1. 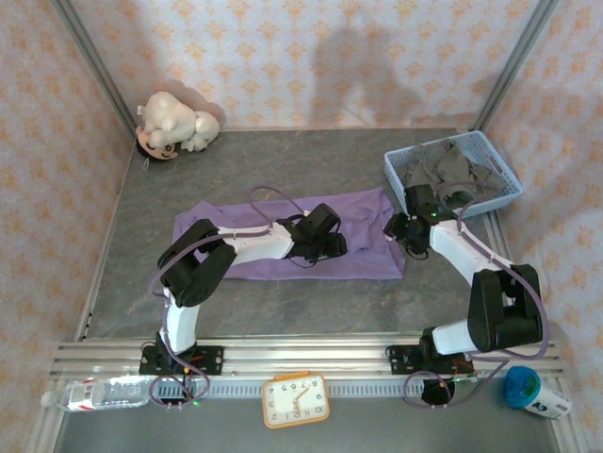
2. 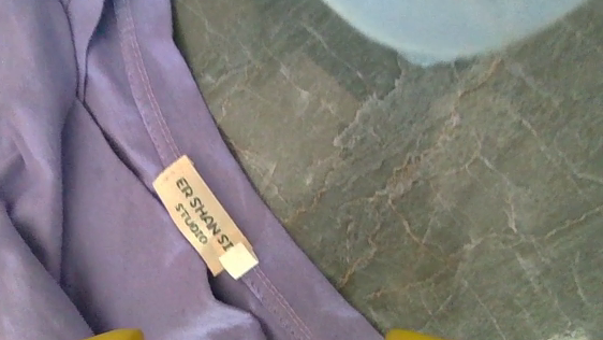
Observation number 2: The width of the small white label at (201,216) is 1.7 centimeters.
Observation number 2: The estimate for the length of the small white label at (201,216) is 4.5 centimeters.
